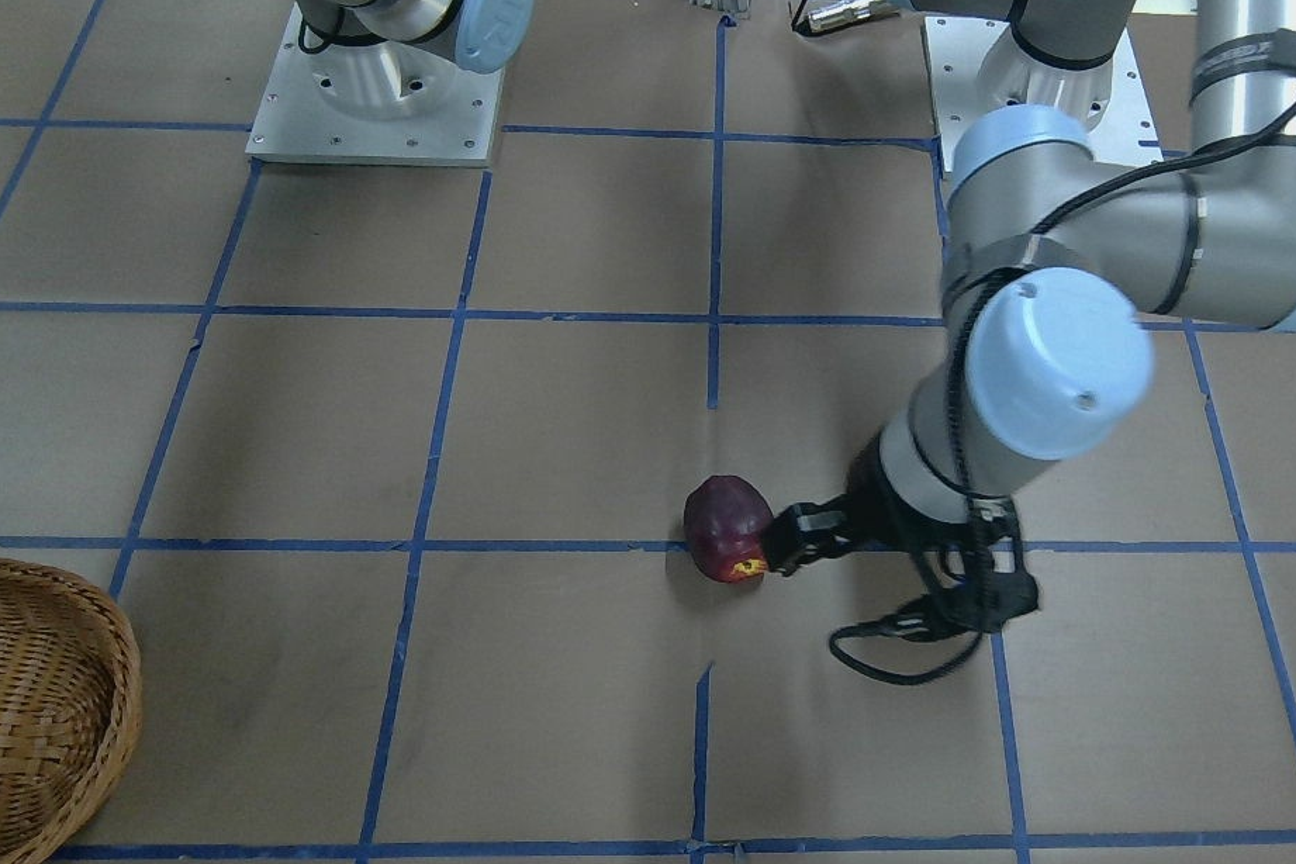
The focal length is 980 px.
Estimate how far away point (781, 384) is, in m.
0.938
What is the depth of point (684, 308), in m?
0.976
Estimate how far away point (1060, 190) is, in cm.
48.5
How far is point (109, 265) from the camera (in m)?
0.968
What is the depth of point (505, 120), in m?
1.090
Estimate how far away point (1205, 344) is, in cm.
98.4
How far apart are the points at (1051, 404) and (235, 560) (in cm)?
72.3
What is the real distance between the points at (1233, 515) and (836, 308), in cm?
41.8
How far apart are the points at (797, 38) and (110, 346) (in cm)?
78.8
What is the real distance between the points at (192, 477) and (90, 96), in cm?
52.4
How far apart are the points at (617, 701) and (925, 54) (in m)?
0.812
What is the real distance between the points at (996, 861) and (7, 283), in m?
1.045
